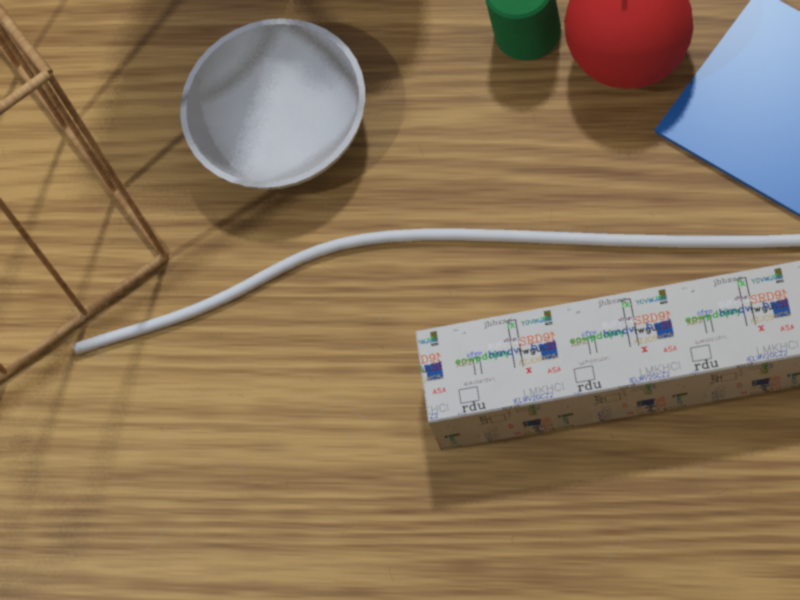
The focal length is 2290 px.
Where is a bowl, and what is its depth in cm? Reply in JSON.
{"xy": [273, 104], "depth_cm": 114.4}
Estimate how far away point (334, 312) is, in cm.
110.1
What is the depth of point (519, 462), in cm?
105.8
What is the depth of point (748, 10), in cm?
112.3
